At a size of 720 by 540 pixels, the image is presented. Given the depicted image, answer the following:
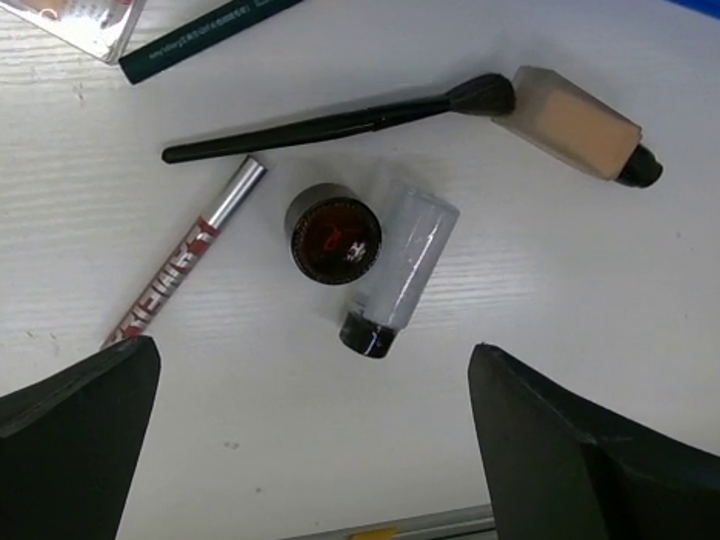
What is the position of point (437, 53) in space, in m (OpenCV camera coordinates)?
(0.039, -0.108, 0.306)

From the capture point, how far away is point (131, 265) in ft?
1.01

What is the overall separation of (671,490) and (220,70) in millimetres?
269

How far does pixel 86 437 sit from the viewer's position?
10.6cm

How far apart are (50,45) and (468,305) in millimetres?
258

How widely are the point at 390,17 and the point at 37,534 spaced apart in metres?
0.27

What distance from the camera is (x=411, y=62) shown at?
30.4 cm

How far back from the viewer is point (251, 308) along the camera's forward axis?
332 millimetres

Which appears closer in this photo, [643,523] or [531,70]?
[643,523]

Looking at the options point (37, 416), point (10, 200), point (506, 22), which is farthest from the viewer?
point (506, 22)

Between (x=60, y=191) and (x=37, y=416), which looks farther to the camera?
(x=60, y=191)

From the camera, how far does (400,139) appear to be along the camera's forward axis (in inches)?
12.52

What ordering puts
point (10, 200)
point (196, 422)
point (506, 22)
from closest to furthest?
point (10, 200), point (506, 22), point (196, 422)

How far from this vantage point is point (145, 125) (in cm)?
28.4

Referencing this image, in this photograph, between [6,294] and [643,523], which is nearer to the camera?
[643,523]

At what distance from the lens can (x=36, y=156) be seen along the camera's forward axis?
0.910ft

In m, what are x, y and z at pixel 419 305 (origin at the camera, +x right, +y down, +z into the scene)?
(0.035, 0.021, 0.358)

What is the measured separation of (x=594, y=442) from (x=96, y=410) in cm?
8.6

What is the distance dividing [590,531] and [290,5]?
25.7 cm

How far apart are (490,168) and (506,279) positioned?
70mm

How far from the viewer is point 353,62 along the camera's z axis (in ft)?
0.98

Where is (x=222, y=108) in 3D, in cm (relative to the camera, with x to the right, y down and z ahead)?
(-6.7, -7.8, 29.0)

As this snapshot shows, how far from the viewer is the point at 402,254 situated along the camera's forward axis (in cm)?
31.0
